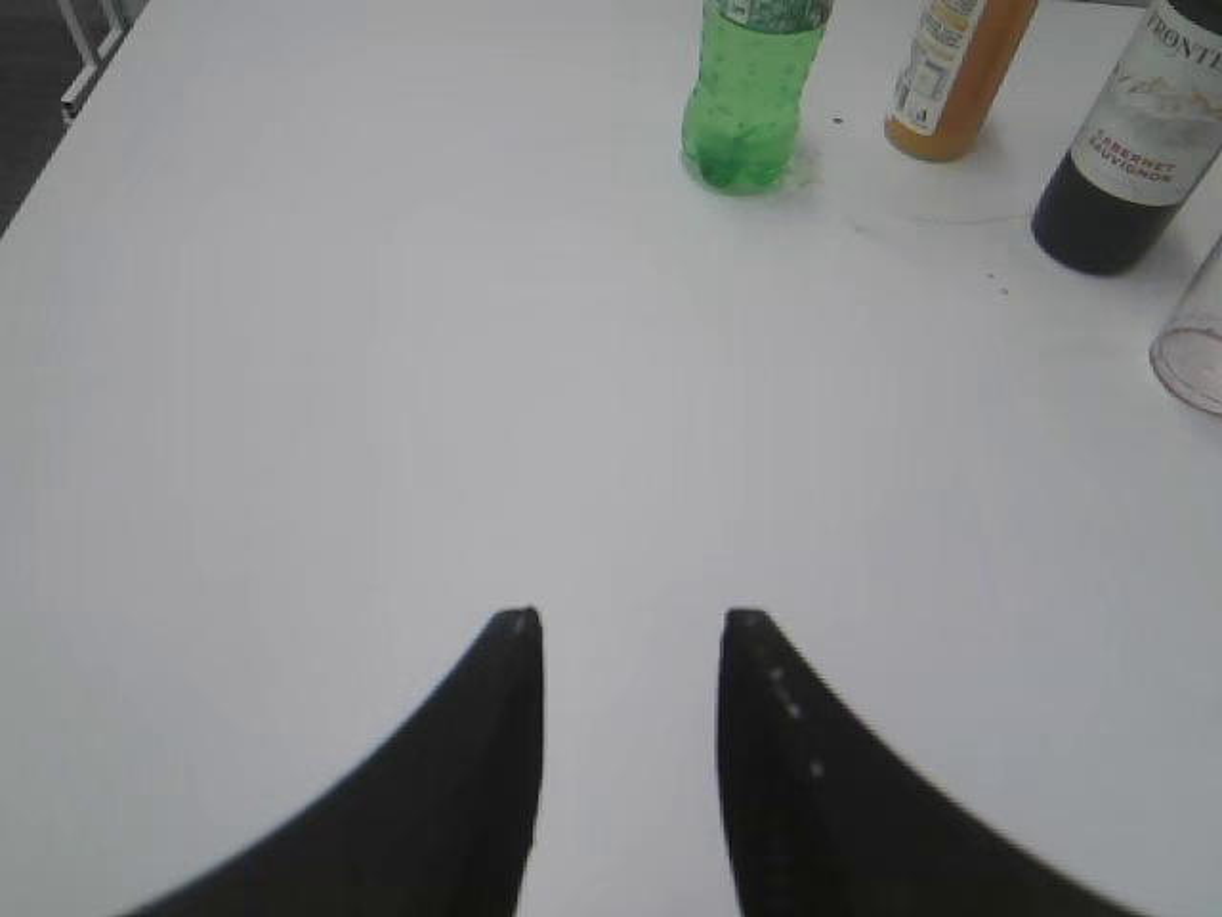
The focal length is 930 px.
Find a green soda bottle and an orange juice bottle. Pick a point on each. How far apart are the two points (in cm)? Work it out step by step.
Green soda bottle: pixel (751, 96), depth ≈ 43.1 cm
Orange juice bottle: pixel (949, 77), depth ≈ 45.7 cm
Gap in the image plane ≈ 10.1 cm
Depth gap = 45.7 - 43.1 = 2.6 cm
Total distance = √(gap in the image plane² + depth gap²) = √(10.1² + 2.6²) = 10.4 cm
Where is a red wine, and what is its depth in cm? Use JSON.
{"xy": [1131, 142], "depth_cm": 39.3}
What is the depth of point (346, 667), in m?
0.305
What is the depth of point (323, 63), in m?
0.530
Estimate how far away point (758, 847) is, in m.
0.093
